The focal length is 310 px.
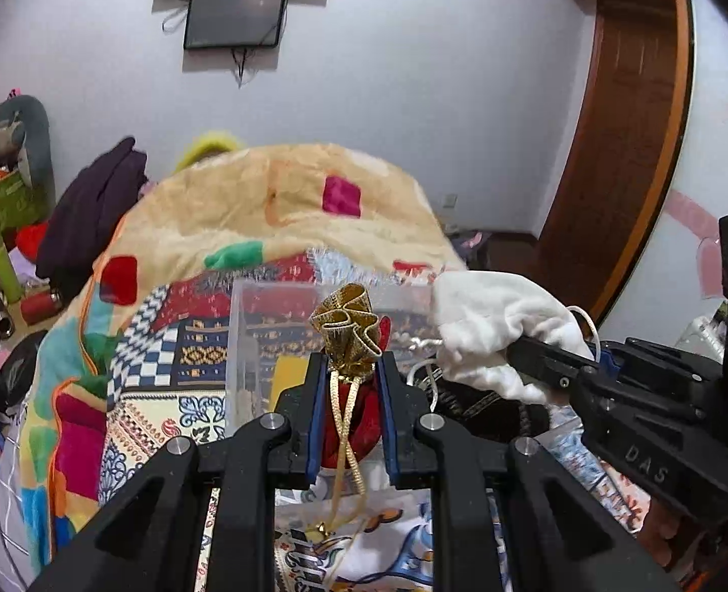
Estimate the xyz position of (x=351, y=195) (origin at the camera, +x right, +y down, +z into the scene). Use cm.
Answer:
(-2.5, -20.8, 62.3)

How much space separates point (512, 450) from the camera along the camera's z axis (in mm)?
67

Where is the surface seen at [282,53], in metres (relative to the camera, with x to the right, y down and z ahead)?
(-0.332, -1.002, 0.969)

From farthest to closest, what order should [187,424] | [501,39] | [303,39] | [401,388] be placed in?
[501,39]
[303,39]
[187,424]
[401,388]

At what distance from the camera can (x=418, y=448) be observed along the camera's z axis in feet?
0.245

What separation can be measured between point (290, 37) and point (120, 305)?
1.215 metres

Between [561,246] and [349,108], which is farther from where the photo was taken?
[561,246]

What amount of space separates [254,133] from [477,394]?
136.5 cm

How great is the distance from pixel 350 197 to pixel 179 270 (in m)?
0.365

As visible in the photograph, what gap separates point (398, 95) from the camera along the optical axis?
1237 mm

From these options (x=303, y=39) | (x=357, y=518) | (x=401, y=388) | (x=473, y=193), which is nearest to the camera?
(x=401, y=388)

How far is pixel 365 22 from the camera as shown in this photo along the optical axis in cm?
95.9

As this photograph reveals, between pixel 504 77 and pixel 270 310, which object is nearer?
pixel 270 310

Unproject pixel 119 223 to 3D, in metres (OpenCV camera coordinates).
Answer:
(-0.500, -0.143, 0.477)

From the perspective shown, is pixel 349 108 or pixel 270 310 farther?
pixel 349 108

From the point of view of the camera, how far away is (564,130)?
1591 millimetres

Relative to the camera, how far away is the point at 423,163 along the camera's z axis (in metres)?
1.514

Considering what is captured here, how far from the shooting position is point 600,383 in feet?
0.306

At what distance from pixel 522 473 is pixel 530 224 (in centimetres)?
241.1

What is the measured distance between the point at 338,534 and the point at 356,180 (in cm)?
62.7

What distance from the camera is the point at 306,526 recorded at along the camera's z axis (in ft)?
0.477

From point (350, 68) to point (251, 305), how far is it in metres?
1.333

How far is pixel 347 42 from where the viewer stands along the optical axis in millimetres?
1009
